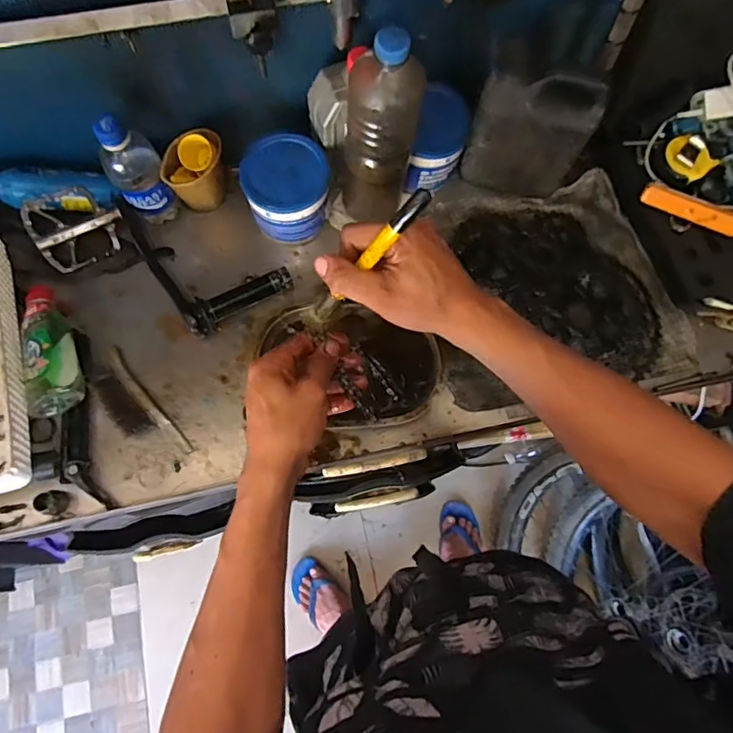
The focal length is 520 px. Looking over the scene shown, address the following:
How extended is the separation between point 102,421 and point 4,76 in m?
0.382

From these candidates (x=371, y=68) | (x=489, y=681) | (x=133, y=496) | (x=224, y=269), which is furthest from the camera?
(x=224, y=269)

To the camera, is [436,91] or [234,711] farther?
[436,91]

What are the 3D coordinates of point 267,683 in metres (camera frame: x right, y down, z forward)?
(-0.070, 0.222, 0.374)

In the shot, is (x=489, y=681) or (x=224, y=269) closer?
(x=489, y=681)

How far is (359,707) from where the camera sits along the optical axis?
35.4 cm

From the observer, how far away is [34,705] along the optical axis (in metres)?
1.270

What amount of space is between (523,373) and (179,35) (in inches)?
18.62

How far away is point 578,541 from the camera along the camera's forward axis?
1.263 metres

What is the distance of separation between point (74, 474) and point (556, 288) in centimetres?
60.8

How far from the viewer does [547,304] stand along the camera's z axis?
64.6cm

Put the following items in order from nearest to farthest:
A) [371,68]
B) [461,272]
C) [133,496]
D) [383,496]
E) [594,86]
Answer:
[461,272] → [371,68] → [594,86] → [133,496] → [383,496]

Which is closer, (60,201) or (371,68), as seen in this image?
(371,68)

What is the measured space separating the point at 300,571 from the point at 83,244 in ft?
3.189

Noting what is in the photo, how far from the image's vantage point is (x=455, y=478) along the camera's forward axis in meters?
1.399

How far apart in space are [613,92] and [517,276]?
24.5cm

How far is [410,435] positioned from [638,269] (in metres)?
0.361

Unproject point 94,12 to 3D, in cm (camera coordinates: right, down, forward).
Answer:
(-24.1, -31.4, 44.2)

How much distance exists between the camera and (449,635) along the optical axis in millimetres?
404

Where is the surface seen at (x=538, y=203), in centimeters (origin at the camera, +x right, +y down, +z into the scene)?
(23.1, -22.0, 69.9)

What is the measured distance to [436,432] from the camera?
0.619 metres

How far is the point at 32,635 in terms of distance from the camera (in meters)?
1.312

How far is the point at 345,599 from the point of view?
134.0 cm
